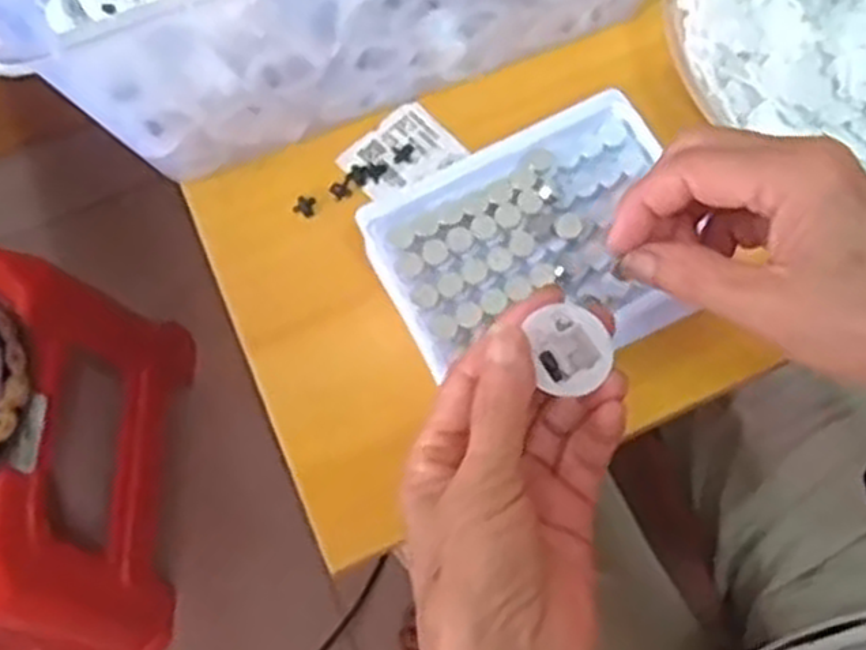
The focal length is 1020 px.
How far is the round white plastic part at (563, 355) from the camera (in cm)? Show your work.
Edge pixels: (569, 300), (569, 398)
True size ≈ 3.4 cm
Apparent size = 398 - 300 = 98 px
Depth = focal length * true size / apparent size = 1020 * 3.4 / 98 = 35.4 cm
